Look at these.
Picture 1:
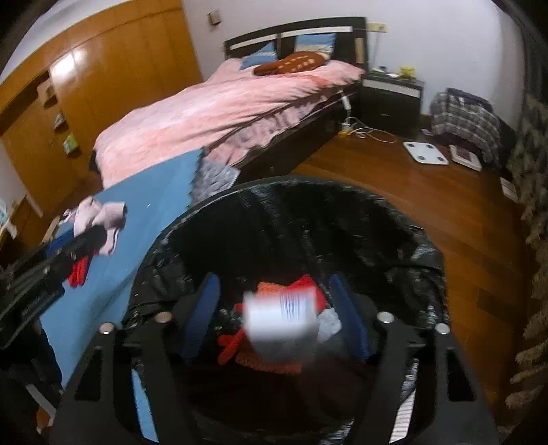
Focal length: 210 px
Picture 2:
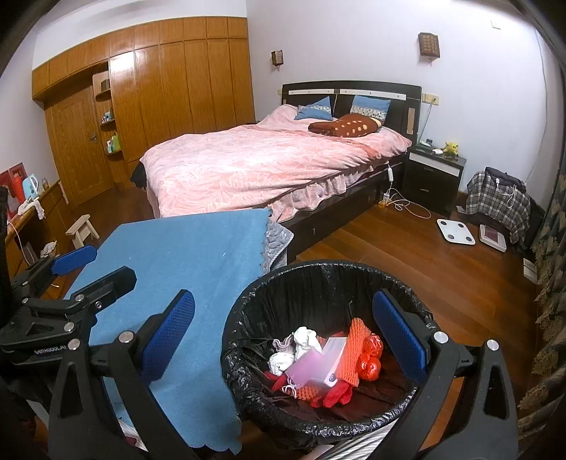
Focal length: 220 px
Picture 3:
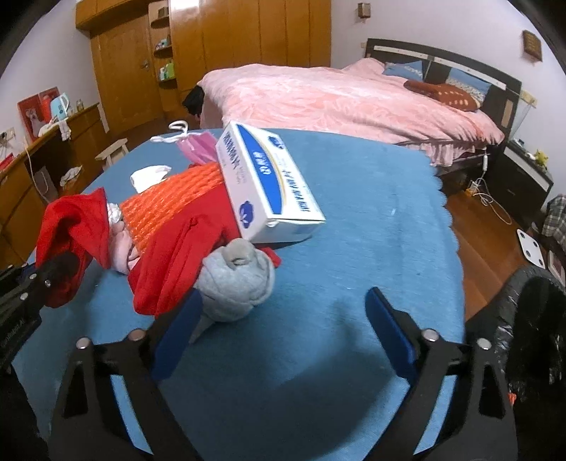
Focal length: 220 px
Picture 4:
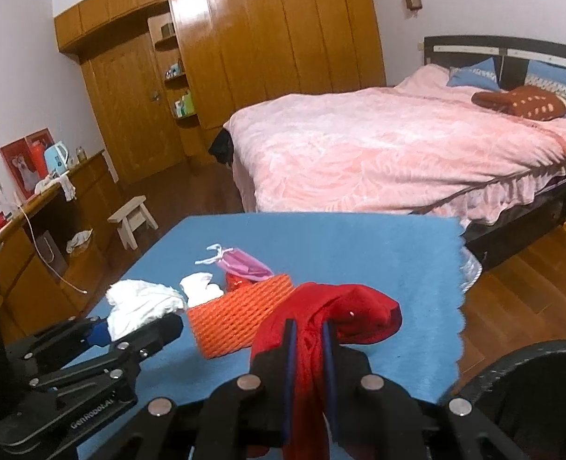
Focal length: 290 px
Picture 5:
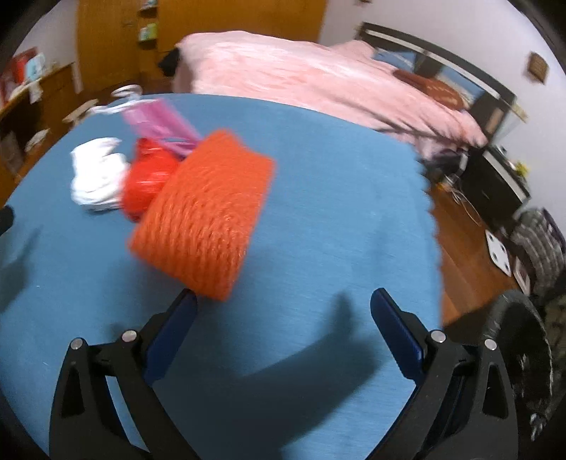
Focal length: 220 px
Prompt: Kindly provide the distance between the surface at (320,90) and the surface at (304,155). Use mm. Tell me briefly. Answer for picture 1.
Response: Looks like 438 millimeters.

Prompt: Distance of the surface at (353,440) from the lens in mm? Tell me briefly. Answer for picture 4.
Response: 57 millimeters or so.

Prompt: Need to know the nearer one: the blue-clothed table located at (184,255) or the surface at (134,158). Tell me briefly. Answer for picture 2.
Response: the blue-clothed table located at (184,255)

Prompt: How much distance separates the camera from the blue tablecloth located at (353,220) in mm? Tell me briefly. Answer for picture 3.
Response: About 198 millimeters.

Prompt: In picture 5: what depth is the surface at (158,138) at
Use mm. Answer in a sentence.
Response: I'd say 141 millimeters.

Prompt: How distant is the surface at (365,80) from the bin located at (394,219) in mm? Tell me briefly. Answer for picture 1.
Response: 1583 millimeters

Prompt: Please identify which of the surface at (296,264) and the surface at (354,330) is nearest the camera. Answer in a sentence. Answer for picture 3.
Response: It looks like the surface at (354,330) is nearer.

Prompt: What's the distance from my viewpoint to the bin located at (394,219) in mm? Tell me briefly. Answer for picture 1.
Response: 219 millimeters from the camera.

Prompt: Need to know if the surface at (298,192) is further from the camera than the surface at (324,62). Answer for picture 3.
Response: No.

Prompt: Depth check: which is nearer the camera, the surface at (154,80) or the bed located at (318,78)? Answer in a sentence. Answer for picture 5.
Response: The bed located at (318,78) is in front.

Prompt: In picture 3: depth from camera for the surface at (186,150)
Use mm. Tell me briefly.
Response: Somewhere near 184 millimeters.

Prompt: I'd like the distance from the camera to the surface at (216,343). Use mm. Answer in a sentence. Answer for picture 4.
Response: The depth is 298 millimeters.

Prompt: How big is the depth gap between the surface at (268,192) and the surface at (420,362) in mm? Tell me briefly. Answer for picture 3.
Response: 82 millimeters farther.

